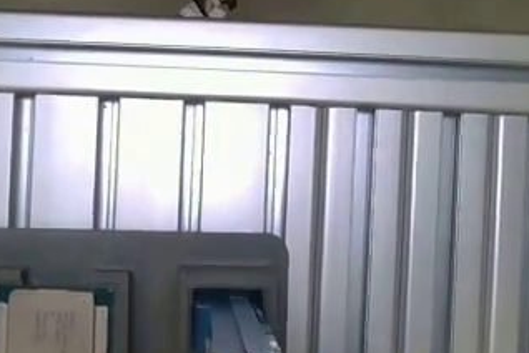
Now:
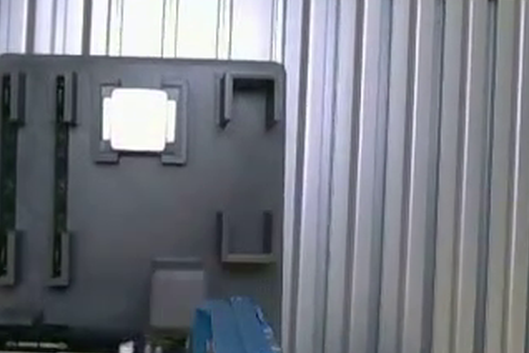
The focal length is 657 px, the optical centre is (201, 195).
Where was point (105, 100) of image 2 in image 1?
[0, 307]
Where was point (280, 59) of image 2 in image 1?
[280, 226]
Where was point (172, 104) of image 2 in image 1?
[104, 311]
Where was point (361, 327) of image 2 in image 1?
out of view
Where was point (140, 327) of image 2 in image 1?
out of view
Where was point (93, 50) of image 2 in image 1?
out of view
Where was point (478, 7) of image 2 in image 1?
out of view
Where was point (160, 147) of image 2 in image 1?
out of view
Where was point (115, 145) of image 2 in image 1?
out of view
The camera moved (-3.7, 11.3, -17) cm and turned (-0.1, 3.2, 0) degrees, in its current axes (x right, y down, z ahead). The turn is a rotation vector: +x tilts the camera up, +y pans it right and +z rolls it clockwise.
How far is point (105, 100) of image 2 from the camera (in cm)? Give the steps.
Match in image 1: (0, 307)
Lens distortion: small
Corrected for the turn = (0, 307) rotated by (0.1, -3.2, 0) degrees = (-41, 308)
Parallax in y = 308 - 100 = 208 px
Pixels from centre = 308 - 195 = 113 px
Depth = (focal length · move down - pixels from centre · move ahead) / parallax = (657 · 11.3 - 113 · (-17)) / 208 = (7424.1 - (-1921)) / 208 = 9345.1 / 208 = 44.9 cm
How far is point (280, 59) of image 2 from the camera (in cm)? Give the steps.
Match in image 1: (280, 226)
Lens distortion: small
Corrected for the turn = (280, 226) rotated by (0.1, -3.2, 0) degrees = (243, 225)
Parallax in y = 225 - 59 = 166 px
Pixels from centre = 225 - 195 = 30 px
Depth = (focal length · move down - pixels from centre · move ahead) / parallax = (657 · 11.3 - 30 · (-17)) / 166 = (7424.1 - (-510)) / 166 = 7934.1 / 166 = 47.8 cm
